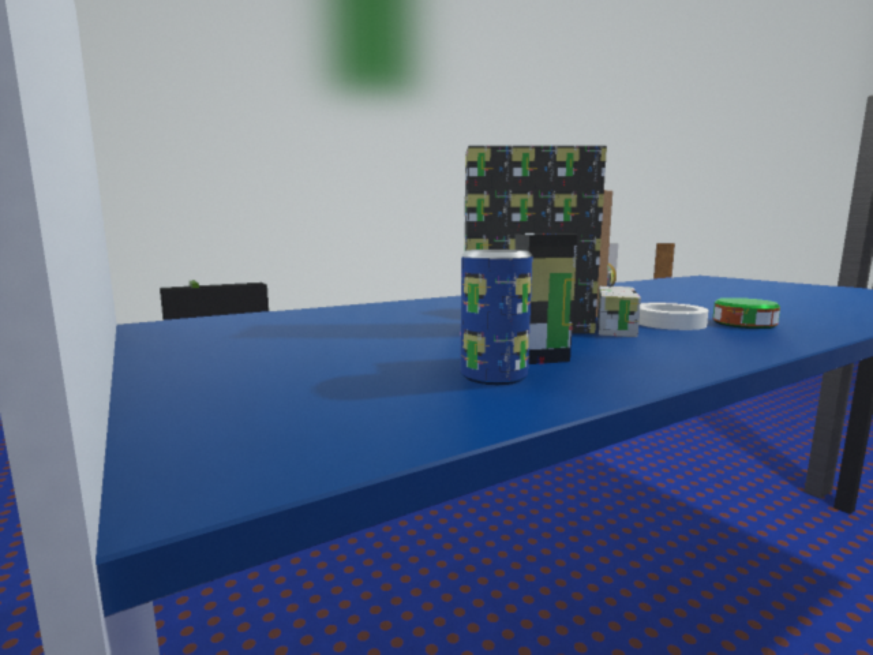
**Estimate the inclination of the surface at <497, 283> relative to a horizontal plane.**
90 degrees.

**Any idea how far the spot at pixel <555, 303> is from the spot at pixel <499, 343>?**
0.109 m.

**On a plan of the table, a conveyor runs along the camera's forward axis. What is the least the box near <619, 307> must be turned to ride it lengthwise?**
17 degrees.

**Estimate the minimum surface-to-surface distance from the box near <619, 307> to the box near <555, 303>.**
0.132 m.

